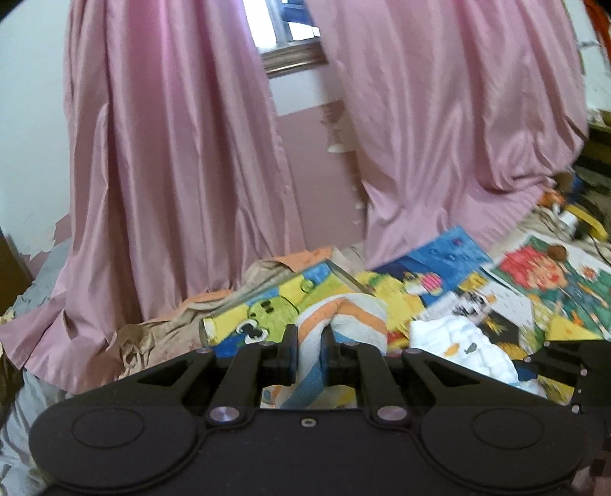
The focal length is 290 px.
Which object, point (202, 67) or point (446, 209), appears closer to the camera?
point (202, 67)

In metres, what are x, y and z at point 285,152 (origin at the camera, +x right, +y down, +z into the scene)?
(-0.061, -0.279, 0.682)

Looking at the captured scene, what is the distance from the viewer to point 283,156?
0.684 meters

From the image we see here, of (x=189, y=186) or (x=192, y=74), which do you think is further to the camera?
(x=189, y=186)

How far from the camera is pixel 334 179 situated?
2.643ft

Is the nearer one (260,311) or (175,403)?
(175,403)

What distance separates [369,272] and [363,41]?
0.591 m

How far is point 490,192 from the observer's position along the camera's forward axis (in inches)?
29.18

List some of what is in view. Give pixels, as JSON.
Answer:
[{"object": "window", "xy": [290, 34]}, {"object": "white cloth", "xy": [465, 343]}]

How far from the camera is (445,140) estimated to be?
2.153 ft

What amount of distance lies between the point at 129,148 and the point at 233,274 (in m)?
0.428

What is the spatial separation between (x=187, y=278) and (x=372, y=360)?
72.7 centimetres

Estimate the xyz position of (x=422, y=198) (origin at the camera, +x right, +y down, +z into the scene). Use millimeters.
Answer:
(303, -174, 714)

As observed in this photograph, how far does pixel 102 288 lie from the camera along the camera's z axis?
509mm

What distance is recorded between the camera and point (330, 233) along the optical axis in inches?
33.93

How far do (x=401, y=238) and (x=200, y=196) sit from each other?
1.676ft

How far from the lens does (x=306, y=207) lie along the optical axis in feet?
2.681

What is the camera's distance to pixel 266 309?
2.156 ft
